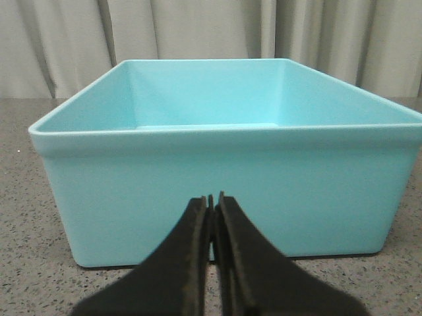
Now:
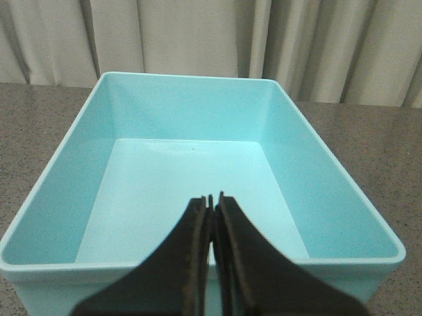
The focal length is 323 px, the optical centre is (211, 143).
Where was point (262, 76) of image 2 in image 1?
hidden
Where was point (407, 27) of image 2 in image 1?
[410, 17]
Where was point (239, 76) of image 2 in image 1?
hidden
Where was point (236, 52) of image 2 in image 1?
[246, 54]
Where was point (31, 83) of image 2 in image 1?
[57, 97]
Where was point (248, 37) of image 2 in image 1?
[257, 40]
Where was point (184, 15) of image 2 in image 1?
[196, 22]
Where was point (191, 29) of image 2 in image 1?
[203, 34]
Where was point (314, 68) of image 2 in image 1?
[323, 65]
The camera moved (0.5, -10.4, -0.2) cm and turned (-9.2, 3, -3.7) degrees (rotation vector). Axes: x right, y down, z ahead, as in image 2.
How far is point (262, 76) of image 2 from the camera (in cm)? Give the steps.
Match in image 1: hidden, so can't triangulate
Estimated depth ≈ 67.3 cm
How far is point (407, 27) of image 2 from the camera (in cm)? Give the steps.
Match in image 1: (410, 17)
Lens distortion: small
Corrected for the turn = (410, 17) rotated by (9.2, -3, 3.7) degrees = (411, -28)
Disparity in y = -28 - 27 = -55 px
Pixels from centre = -28 - 143 = -171 px
Depth = (focal length × move down - pixels from centre × move ahead) / disparity = (323 × (-10.4) - (-171) × (-0.2)) / (-55) = (-3359.2 - 34.2) / (-55) = -3393.4 / (-55) = 61.7 cm
